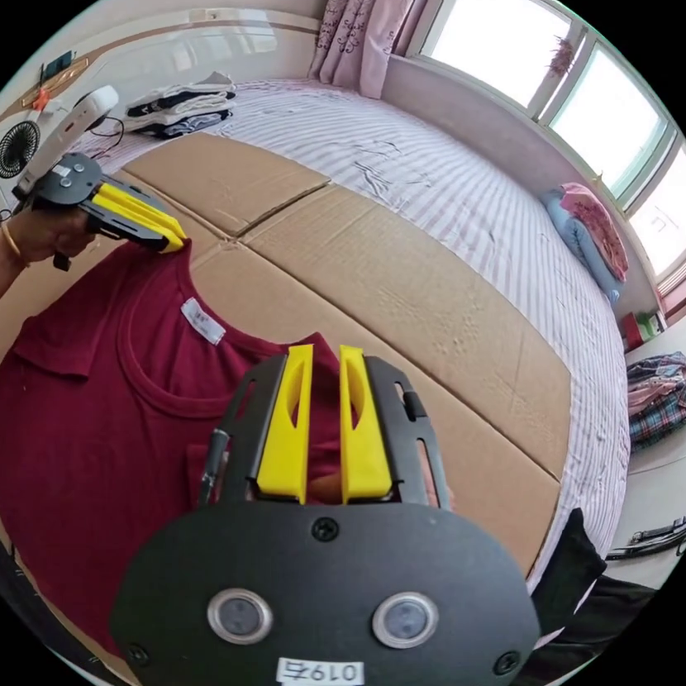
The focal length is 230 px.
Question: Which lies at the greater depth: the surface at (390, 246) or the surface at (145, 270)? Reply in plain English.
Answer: I'd go with the surface at (390, 246).

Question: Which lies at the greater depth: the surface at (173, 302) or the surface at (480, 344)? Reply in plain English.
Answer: I'd go with the surface at (480, 344).

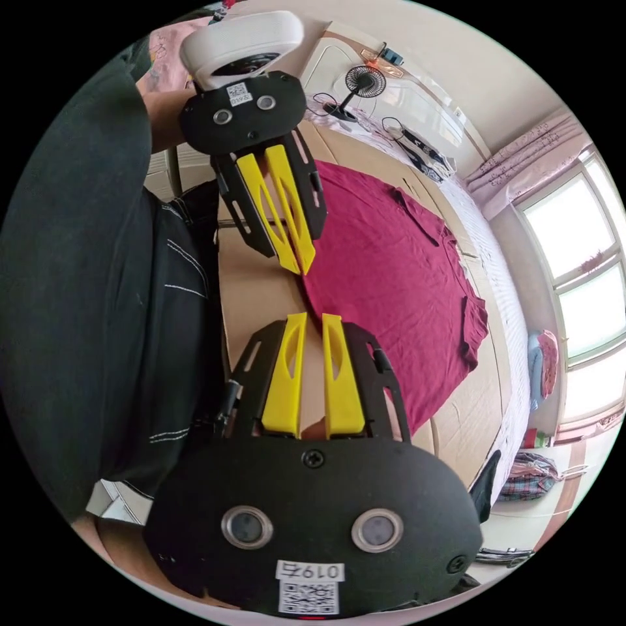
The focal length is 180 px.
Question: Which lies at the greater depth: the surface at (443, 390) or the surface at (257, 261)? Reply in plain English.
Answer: I'd go with the surface at (443, 390).

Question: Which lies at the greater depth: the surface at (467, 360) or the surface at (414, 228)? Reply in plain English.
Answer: I'd go with the surface at (414, 228).

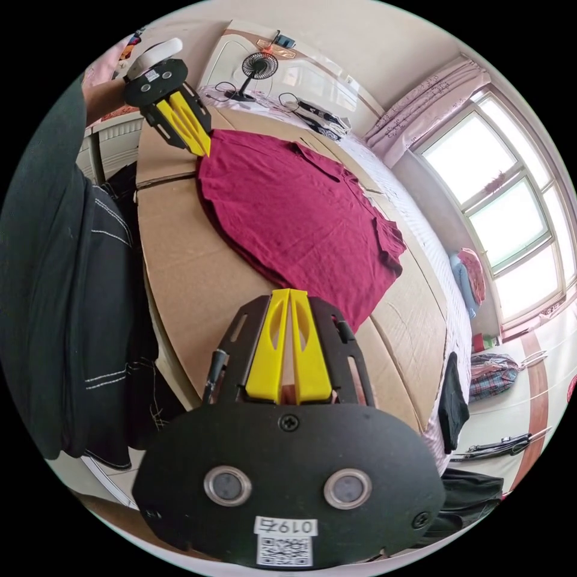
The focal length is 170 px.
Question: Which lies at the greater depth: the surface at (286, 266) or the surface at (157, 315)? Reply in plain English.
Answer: I'd go with the surface at (286, 266).

